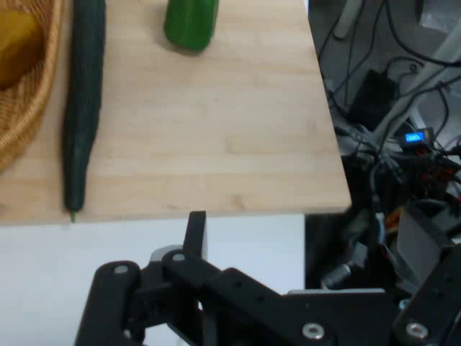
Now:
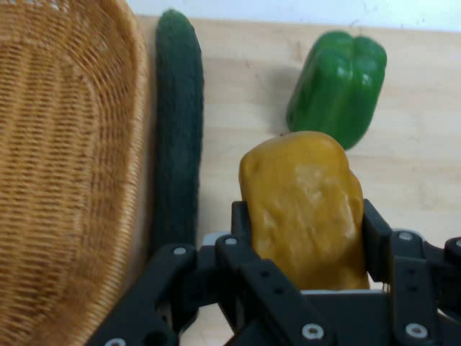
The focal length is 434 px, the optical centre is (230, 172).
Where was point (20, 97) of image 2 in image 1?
out of view
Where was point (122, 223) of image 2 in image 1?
[46, 60]
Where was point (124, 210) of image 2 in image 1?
[46, 54]
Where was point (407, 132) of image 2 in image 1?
[247, 43]
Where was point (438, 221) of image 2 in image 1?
[265, 92]
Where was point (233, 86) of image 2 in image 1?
[128, 14]
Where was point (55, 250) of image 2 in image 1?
[4, 104]
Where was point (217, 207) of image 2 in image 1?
[116, 83]
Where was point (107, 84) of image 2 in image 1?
[38, 9]
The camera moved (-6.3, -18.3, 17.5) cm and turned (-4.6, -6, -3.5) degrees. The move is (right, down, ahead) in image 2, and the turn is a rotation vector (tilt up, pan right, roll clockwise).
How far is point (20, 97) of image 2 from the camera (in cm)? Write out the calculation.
Same point in image 1: out of view, so can't triangulate
Estimated depth: about 36.1 cm
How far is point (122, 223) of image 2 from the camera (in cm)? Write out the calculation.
Same point in image 1: (46, 60)
Lens distortion: small
With the camera's turn undone = (46, 60) rotated by (4.6, 6, 3.5) degrees = (102, 17)
Shift in y = 17 - 223 = -206 px
Pixels from centre = 17 - 172 = -155 px
Depth = (focal length * move down - pixels from centre * move ahead) / shift = (434 * (-18.3) - (-155) * 17.5) / (-206) = (-7942.2 - (-2712.5)) / (-206) = -5229.7 / (-206) = 25.4 cm
